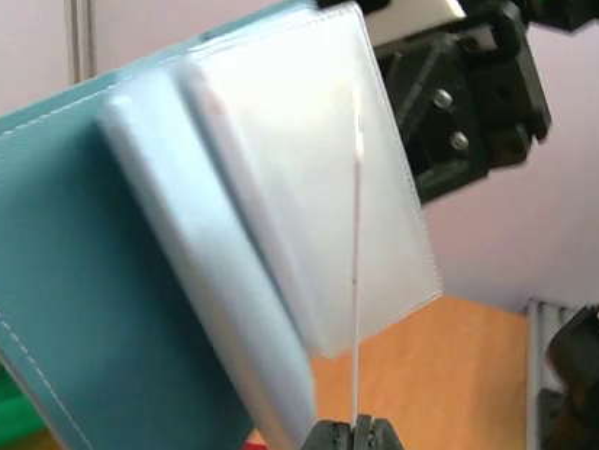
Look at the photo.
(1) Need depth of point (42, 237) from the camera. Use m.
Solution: About 0.122 m.
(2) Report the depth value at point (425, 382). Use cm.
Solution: I'd estimate 59.5 cm.
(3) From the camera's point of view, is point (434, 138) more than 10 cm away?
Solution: yes
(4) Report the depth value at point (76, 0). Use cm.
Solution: Looks like 84.3 cm.
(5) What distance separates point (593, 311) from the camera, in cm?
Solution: Approximately 45.2 cm.
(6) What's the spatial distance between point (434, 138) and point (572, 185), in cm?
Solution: Estimated: 54.6 cm.
